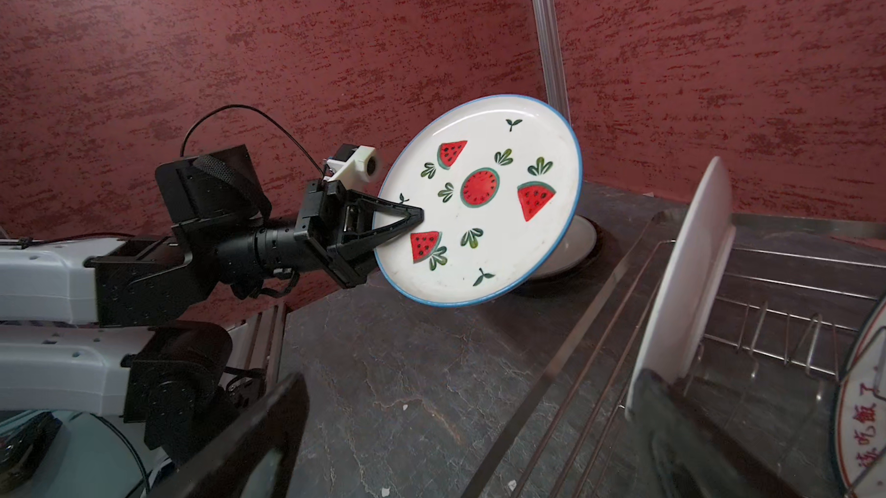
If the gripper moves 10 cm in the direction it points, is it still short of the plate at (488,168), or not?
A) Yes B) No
A)
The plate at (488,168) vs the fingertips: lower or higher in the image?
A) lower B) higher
B)
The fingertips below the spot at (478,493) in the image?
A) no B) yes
A)
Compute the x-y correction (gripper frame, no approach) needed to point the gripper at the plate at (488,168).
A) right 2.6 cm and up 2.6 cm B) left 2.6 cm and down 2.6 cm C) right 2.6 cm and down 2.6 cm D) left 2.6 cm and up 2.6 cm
C)
